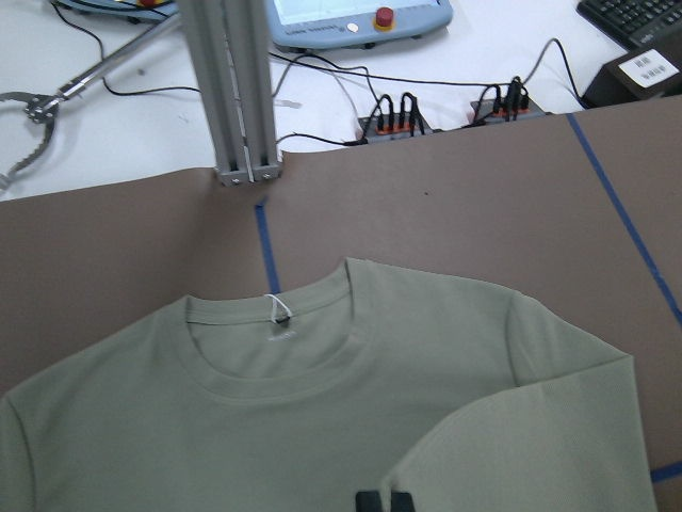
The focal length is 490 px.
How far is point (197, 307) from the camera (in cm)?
47.2
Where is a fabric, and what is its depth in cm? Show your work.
Location: (439, 388)
Endpoints: (19, 385), (634, 385)
Size in the image = 634 - 19 = 615 px
Physical size ~ 56.1 cm
Distance = focal length * physical size / size in the image = 490 * 56.1 / 615 = 44.7 cm
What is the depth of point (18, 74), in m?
0.72
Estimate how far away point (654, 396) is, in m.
0.46
